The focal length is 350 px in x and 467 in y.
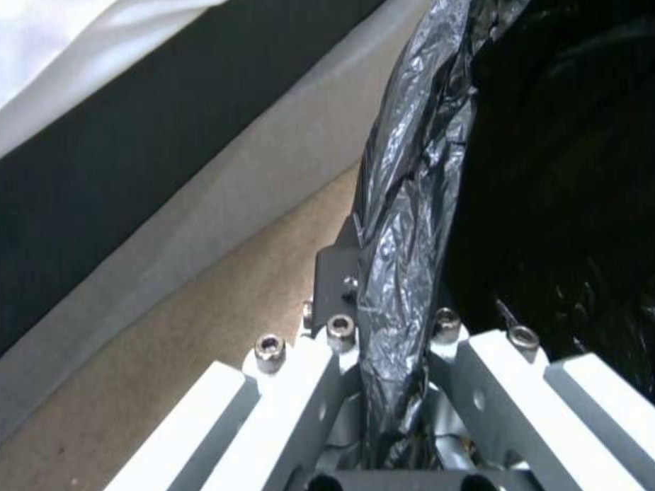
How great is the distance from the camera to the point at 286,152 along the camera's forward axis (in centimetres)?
50.7

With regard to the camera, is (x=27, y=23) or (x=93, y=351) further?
(x=93, y=351)

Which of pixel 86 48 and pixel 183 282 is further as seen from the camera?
pixel 183 282

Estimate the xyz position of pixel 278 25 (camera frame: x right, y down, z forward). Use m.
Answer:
(-0.058, -0.195, 0.406)

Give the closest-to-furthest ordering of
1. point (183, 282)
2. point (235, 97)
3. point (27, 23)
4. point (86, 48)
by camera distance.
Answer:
1. point (27, 23)
2. point (86, 48)
3. point (235, 97)
4. point (183, 282)

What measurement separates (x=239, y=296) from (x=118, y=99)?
0.892 feet

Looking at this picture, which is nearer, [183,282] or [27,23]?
[27,23]

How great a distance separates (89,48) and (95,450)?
357 mm

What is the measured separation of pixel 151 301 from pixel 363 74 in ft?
1.359

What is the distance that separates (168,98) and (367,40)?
337mm

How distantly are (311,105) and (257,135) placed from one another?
91 millimetres

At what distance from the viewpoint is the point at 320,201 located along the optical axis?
59.3 centimetres

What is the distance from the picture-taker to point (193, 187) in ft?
1.437

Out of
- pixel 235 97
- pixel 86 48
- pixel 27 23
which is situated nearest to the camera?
pixel 27 23

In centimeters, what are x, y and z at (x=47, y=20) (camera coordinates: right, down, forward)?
(-16.7, -10.1, 20.1)

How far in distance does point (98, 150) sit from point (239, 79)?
0.161 meters

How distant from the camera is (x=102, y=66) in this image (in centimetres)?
25.0

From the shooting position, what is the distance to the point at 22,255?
269mm

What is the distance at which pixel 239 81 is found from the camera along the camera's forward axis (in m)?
0.390

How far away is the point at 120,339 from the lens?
48.2 centimetres

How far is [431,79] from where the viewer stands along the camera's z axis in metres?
0.116

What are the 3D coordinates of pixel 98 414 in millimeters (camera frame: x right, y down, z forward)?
(-291, 161, 430)

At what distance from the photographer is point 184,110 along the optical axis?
345 mm
